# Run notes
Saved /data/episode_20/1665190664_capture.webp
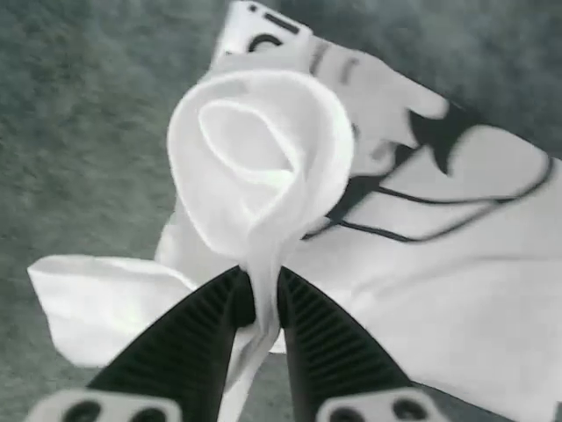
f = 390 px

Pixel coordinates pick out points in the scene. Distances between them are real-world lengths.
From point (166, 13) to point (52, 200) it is 3.8 in.
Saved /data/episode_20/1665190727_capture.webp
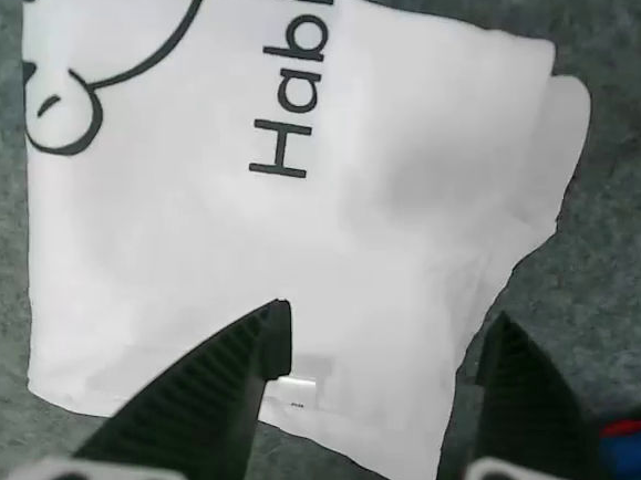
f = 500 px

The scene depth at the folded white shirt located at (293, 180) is 6.9 in.
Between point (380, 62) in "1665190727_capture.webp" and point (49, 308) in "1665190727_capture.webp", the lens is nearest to point (380, 62) in "1665190727_capture.webp".
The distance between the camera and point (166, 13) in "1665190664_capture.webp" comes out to 5.9 in.
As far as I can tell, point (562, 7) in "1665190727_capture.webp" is 6.3 in from the camera.
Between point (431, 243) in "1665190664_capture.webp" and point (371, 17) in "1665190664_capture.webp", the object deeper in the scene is point (431, 243) in "1665190664_capture.webp".
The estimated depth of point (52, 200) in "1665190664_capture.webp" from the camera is 7.0 in.
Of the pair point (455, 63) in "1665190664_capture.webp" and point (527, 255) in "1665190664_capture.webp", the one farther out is point (527, 255) in "1665190664_capture.webp".
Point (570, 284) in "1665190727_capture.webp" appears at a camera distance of 7.7 in.
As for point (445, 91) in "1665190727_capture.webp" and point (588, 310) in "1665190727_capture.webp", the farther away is point (588, 310) in "1665190727_capture.webp".
